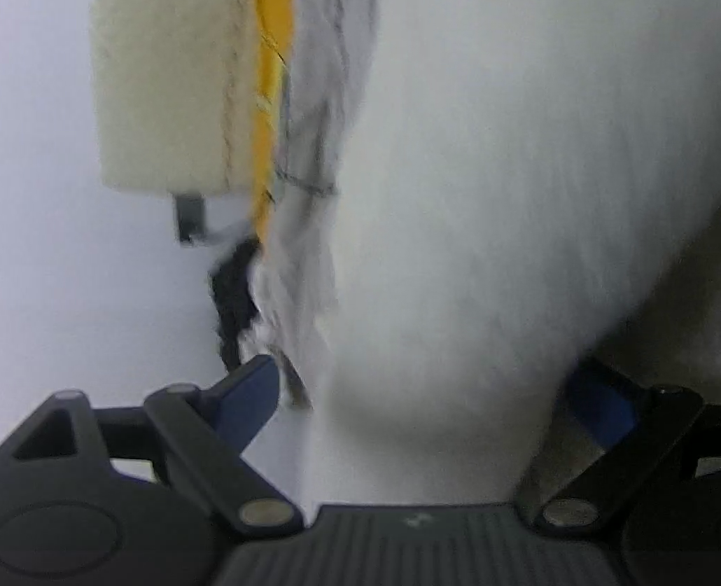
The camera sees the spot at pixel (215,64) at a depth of 108.6 centimeters.
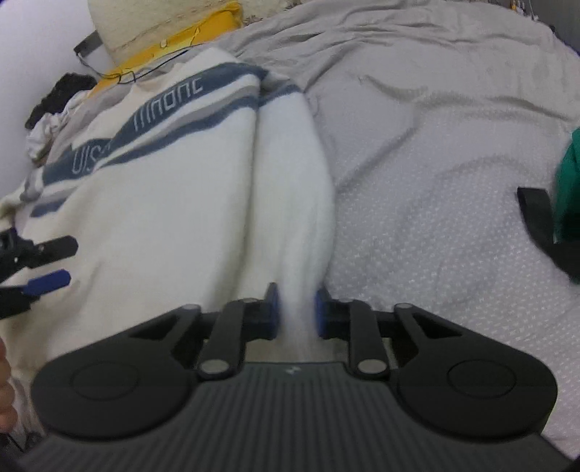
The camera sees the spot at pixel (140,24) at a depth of 75.0 centimeters.
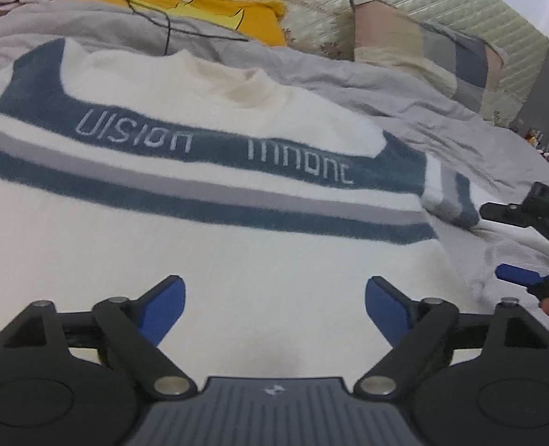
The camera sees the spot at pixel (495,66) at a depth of 106.5 centimeters.
